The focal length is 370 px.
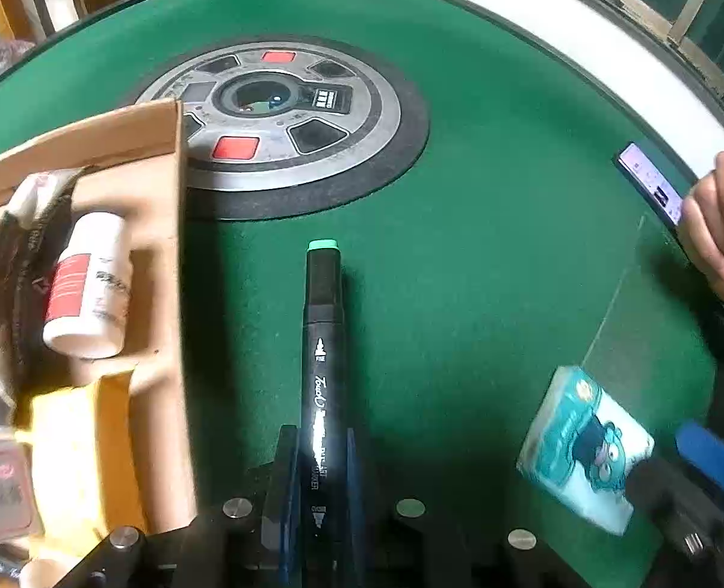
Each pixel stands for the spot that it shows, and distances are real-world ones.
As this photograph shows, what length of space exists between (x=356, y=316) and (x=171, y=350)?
8.0 centimetres

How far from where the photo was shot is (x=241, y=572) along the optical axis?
0.059 metres

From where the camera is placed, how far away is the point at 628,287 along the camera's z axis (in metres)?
0.201

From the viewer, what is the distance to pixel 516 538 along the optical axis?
0.064m

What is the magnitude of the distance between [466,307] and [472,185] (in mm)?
83

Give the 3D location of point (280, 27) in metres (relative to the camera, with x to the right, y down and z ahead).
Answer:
(-0.068, -0.264, 0.286)

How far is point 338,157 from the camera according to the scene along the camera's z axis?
201 mm

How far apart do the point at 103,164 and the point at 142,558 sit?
208mm

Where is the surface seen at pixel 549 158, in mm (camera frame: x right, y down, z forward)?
(144, -106, 243)

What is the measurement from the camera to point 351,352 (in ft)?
0.496

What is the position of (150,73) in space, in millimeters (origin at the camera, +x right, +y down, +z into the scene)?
(-166, -194, 233)

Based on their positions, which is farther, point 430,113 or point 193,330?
point 430,113

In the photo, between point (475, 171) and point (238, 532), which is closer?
point (238, 532)

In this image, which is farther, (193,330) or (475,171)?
(475,171)

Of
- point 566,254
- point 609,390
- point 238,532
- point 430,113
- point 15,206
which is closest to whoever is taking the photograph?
point 238,532

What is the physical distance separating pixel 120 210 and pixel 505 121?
0.272 m

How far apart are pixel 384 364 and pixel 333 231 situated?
0.069 metres

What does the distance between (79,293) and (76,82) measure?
29.1 cm

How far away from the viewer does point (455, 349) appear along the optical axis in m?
0.160

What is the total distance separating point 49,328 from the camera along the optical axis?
9.8 cm

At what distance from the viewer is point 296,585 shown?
0.104 metres

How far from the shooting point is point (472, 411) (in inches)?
5.83

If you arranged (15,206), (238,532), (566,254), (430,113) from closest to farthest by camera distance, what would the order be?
(238,532) → (15,206) → (566,254) → (430,113)
